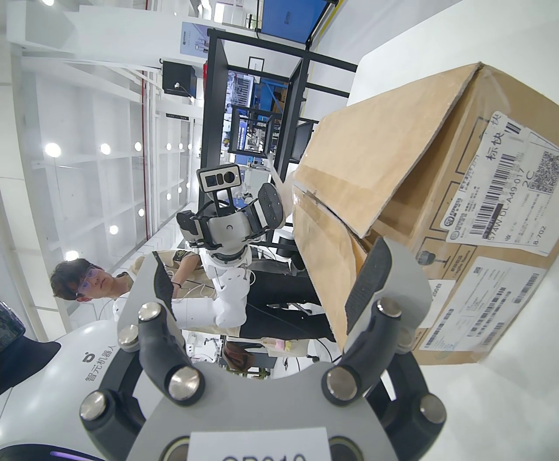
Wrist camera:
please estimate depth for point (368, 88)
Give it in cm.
Looks like 55.1cm.

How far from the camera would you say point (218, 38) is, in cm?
It's 70.8cm away.

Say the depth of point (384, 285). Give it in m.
Roughly 0.079m.

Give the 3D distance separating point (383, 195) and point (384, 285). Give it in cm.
Approximately 8.4cm.

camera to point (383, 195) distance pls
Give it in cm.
Depth: 14.3cm.

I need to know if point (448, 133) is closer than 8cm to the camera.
no

